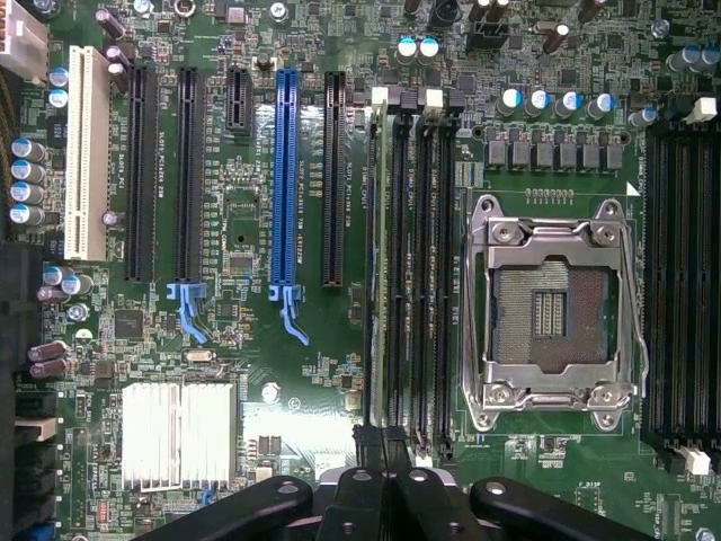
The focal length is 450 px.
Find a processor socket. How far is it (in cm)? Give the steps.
Pixel: (549, 346)
Endpoints: (554, 220), (554, 409)
Apparent size = 409 - 220 = 189 px
Real size ≈ 8.4 cm
Distance from the camera = focal length × real size / apparent size = 450 × 8.4 / 189 = 20.0 cm
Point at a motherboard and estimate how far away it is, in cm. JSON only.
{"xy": [296, 222], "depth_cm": 19.6}
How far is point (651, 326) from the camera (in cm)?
19.7
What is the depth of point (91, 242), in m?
0.18
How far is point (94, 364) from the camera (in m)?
0.19
